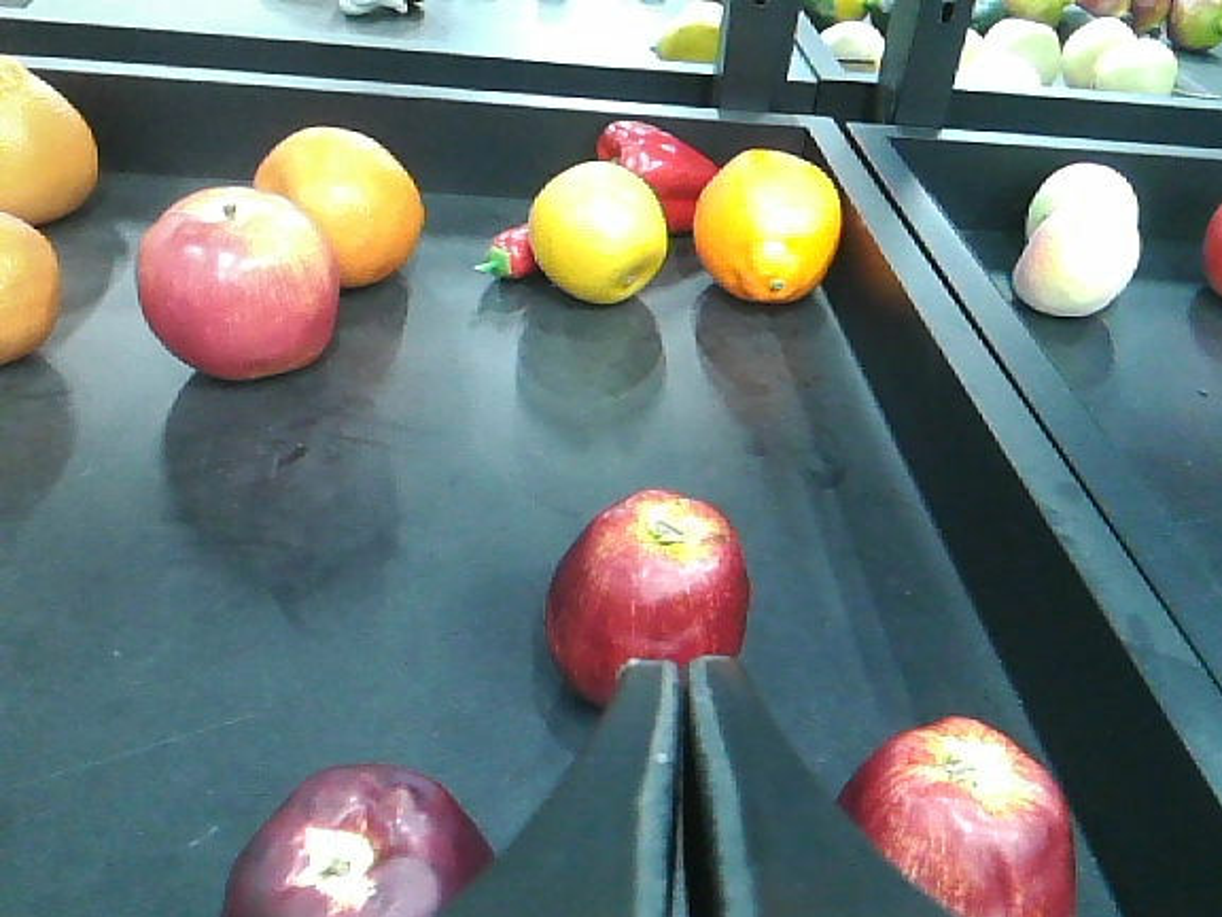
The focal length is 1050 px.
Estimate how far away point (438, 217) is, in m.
0.746
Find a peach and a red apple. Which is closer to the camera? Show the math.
Peach: pixel (1070, 236), depth ~ 67.4 cm
Red apple: pixel (648, 591), depth ~ 36.1 cm
Compare the depths: 36.1 < 67.4
Closer to the camera: red apple
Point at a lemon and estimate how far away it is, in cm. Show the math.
Location: (597, 232)
Endpoints: (547, 182), (648, 282)
Size in pixels = sqrt((648 - 547)**2 + (282 - 182)**2) = 142 px
Physical size ~ 8.4 cm
Depth = focal length * physical size / size in pixels = 1050 * 8.4 / 142 = 62.1 cm
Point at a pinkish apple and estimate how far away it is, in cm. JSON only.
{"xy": [240, 279], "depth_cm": 50.5}
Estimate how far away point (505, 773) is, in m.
0.378
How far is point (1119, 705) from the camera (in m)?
0.366
